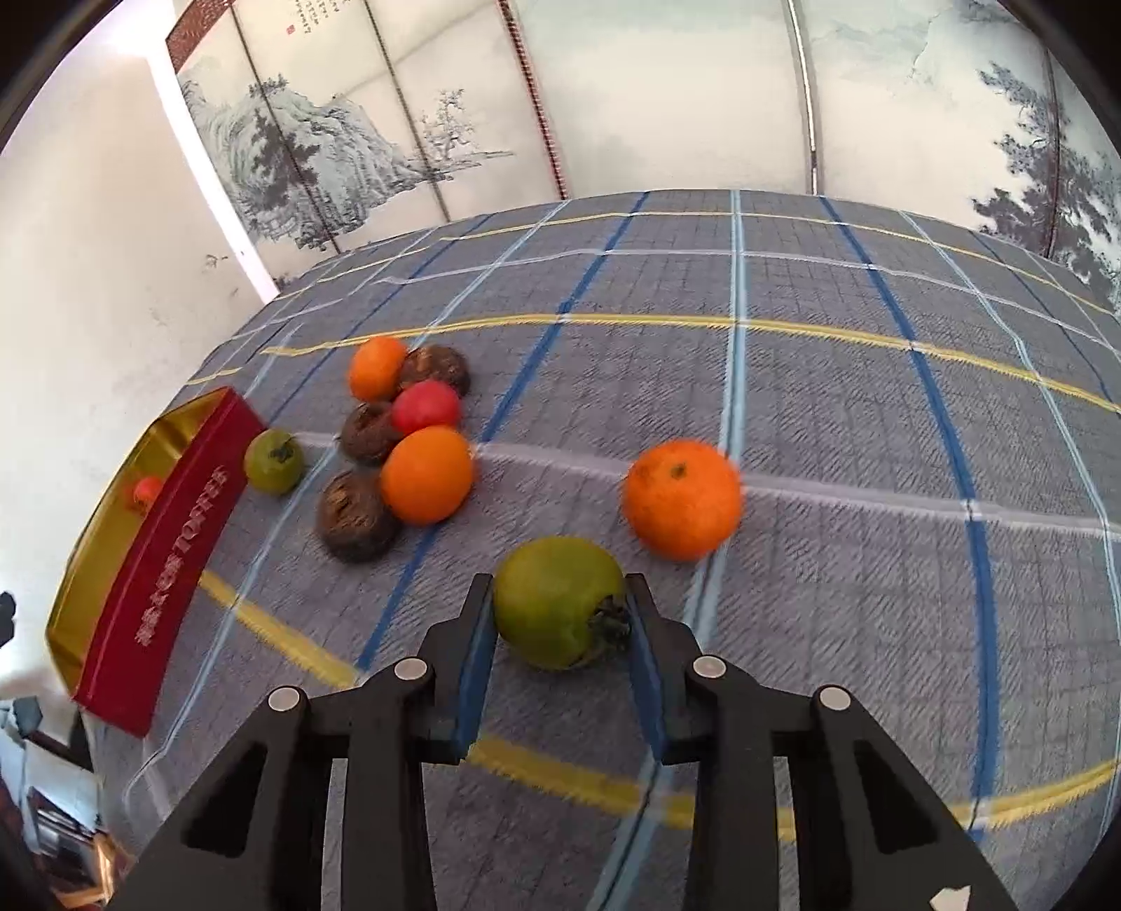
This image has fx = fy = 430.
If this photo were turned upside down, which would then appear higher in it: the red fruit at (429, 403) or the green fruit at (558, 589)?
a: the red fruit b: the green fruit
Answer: b: the green fruit
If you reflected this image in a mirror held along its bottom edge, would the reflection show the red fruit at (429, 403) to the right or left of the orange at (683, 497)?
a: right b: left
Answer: b: left
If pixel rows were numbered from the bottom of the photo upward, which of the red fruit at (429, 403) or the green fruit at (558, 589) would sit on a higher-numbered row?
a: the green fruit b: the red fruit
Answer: b: the red fruit
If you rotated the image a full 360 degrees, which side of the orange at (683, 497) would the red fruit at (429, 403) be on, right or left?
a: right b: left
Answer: b: left
